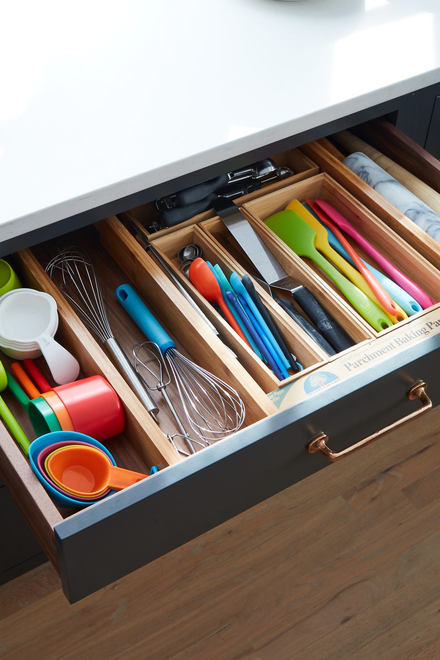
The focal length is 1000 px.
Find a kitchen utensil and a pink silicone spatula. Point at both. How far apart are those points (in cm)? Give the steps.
Kitchen utensil: at (94, 311), depth ≈ 144.6 cm
Pink silicone spatula: at (378, 256), depth ≈ 147.4 cm
Difference across the image ≈ 42.1 cm
Depth difference = 147.4 - 144.6 = 2.8 cm
Distance = √(difference across the image² + depth difference²) = √(42.1² + 2.8²) = 42.2 cm
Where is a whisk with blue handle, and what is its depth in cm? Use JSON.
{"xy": [189, 377], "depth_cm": 139.5}
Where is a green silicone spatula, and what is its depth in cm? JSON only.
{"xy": [306, 248], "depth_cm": 148.7}
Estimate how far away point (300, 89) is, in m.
1.418
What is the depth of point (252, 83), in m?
1.428
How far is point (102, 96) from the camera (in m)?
1.405
